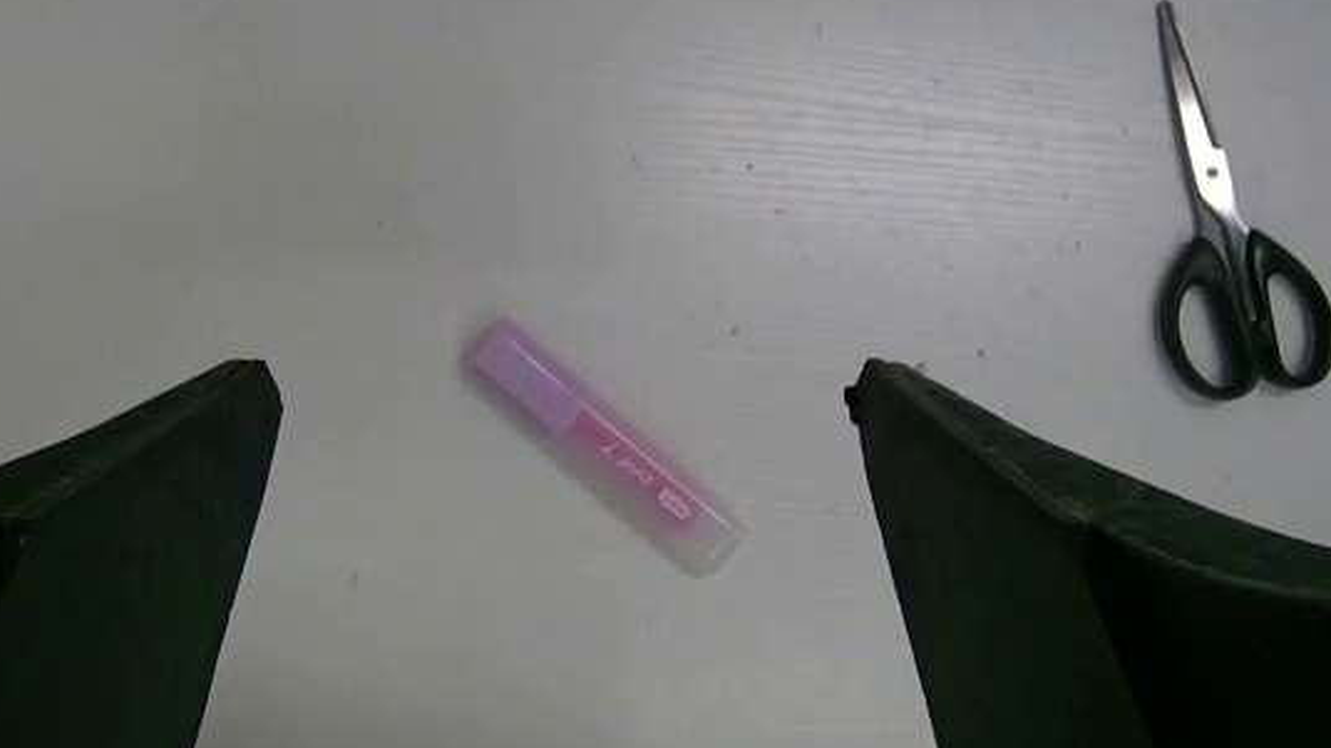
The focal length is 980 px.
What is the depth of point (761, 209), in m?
0.366
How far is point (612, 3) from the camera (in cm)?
37.4
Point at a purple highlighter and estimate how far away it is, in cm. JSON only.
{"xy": [659, 498], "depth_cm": 33.9}
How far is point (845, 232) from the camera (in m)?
0.366
